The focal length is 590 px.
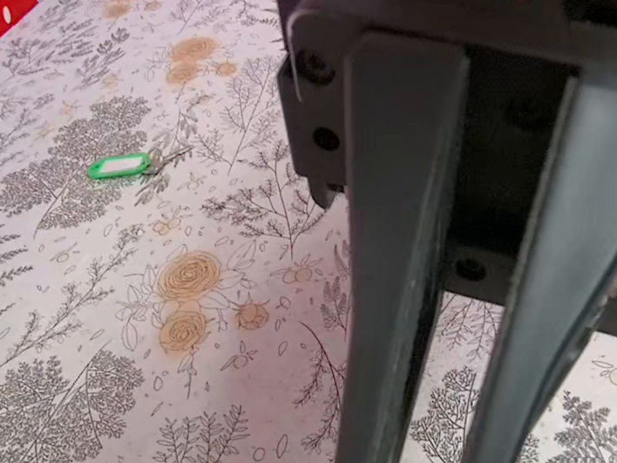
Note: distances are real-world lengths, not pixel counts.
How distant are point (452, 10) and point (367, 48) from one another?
0.018 m

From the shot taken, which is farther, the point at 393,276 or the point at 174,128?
the point at 174,128

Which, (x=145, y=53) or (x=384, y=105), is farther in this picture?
(x=145, y=53)

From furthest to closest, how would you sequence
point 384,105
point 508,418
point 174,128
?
1. point 174,128
2. point 384,105
3. point 508,418

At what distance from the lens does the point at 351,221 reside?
3.75 inches

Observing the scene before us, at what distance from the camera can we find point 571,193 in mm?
87

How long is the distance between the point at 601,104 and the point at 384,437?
0.197 ft

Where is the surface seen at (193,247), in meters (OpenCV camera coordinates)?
(-0.070, 0.012, 0.396)

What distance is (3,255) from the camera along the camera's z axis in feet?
1.412

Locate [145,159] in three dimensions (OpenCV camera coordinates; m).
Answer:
(-0.116, -0.046, 0.473)

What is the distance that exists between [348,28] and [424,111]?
0.076ft

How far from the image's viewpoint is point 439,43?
0.103m

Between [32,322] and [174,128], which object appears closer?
[32,322]

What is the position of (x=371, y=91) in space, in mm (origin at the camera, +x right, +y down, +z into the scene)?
(11, -21, 101)

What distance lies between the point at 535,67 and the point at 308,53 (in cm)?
4.3

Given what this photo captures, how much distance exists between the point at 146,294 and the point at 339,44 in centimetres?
28.8

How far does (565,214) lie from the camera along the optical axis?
8.6cm

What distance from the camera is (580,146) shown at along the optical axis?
0.291 ft

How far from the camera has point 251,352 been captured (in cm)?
32.4

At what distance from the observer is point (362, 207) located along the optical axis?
9.5cm

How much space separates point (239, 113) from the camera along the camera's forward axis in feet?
1.635

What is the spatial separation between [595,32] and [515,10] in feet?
0.048

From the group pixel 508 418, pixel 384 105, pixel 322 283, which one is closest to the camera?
pixel 508 418
